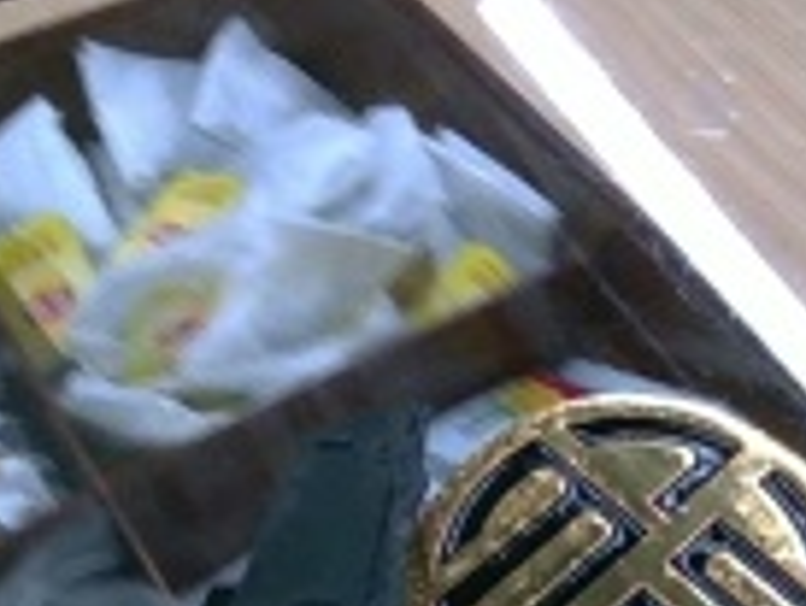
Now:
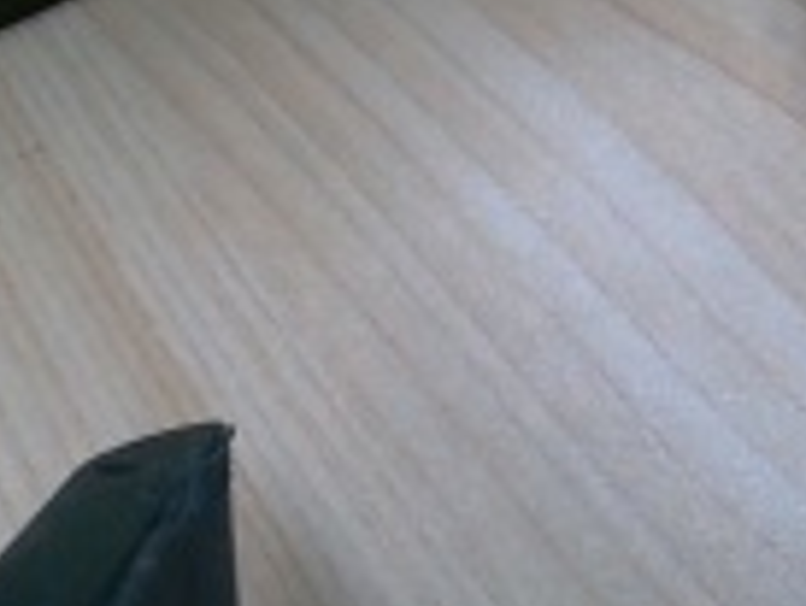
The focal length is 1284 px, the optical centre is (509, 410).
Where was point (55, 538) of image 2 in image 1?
on the gripper
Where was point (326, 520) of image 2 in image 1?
out of view
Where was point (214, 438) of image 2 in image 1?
on the gripper
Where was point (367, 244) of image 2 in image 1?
out of view
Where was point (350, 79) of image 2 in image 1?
out of view
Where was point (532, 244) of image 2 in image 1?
out of view
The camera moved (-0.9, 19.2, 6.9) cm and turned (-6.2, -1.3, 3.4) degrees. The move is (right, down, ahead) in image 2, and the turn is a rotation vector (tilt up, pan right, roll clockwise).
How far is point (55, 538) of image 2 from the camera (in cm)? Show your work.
Match in image 1: it moves with the camera, so can't triangulate
Depth ≈ 7.3 cm
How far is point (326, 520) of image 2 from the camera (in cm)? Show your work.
Match in image 1: out of view, so can't triangulate
Depth ≈ 11.3 cm
